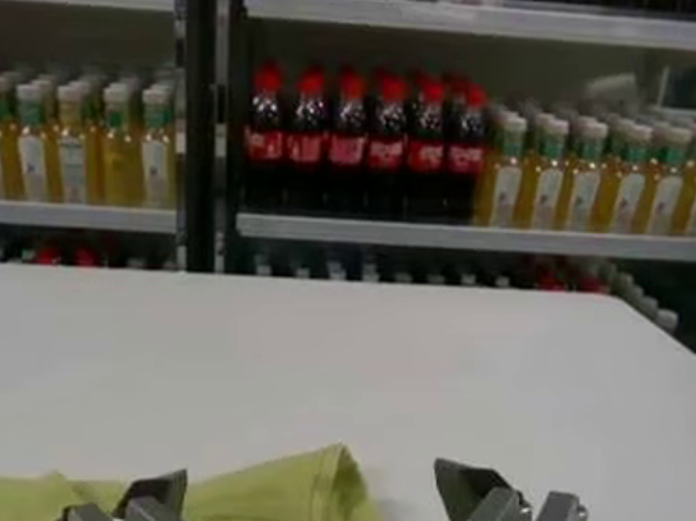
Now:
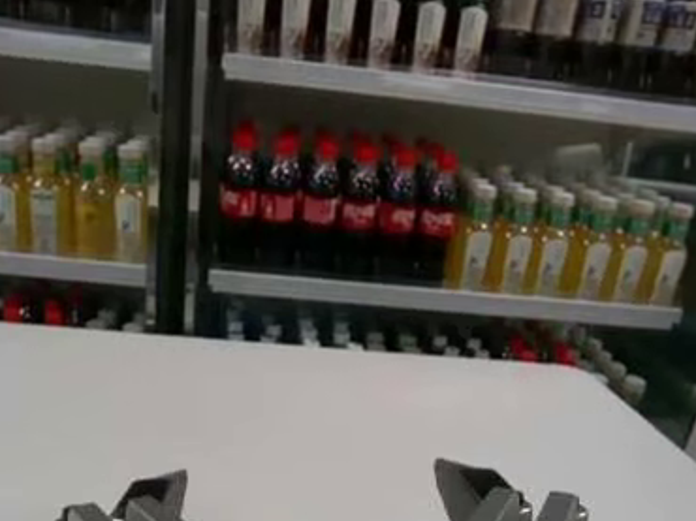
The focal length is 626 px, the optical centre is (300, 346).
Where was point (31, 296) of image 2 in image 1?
[62, 246]
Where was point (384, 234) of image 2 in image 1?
[412, 171]
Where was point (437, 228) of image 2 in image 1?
[465, 164]
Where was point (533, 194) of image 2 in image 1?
[564, 126]
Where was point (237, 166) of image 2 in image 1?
[263, 107]
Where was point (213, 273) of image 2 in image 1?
[241, 217]
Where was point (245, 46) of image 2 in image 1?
out of view
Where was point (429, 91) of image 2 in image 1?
[456, 21]
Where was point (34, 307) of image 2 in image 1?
[66, 258]
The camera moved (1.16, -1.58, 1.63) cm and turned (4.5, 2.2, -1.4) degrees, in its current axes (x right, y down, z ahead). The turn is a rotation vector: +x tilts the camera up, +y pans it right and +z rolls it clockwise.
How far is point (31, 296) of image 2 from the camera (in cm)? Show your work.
In image 1: (62, 246)
Lens distortion: small
Without the rotation = (62, 246) rotated by (-4.5, -2.2, 1.4) degrees = (39, 289)
Parallax in x = 39 - 31 = 8 px, too small to triangulate
Depth by eye ~ 123.6 cm
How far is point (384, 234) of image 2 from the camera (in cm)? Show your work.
In image 1: (412, 171)
Lens distortion: small
Without the rotation = (412, 171) rotated by (-4.5, -2.2, 1.4) degrees = (389, 226)
Parallax in y = 226 - 234 = -8 px, too small to triangulate
Depth by eye ~ 112.5 cm
